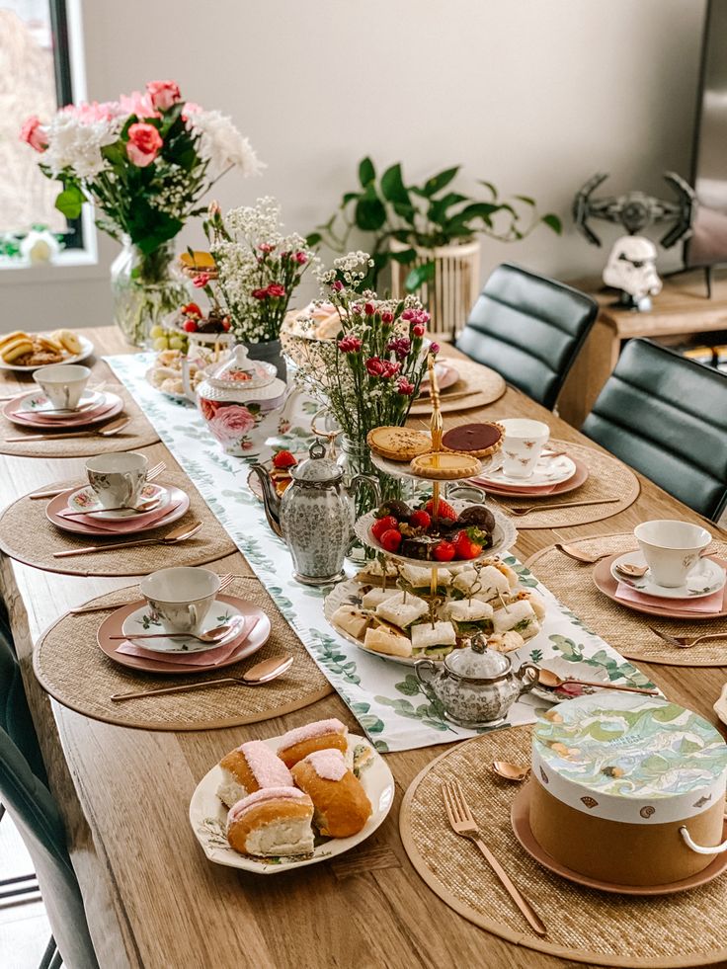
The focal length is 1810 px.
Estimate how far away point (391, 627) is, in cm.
229.3
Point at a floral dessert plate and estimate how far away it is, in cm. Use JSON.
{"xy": [324, 847], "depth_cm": 192.4}
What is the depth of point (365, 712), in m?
2.17
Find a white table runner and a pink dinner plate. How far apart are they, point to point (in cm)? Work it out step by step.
White table runner: at (302, 606), depth ≈ 244.2 cm
Pink dinner plate: at (171, 665), depth ≈ 226.2 cm
Difference across the image ≈ 17.0 cm
Depth difference = 244.2 − 226.2 = 18.0 cm
Total distance = √(difference across the image² + depth difference²) = √(17.0² + 18.0²) = 24.8 cm
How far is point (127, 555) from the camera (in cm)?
262.3
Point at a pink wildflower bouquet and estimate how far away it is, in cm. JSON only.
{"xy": [137, 160], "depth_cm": 340.7}
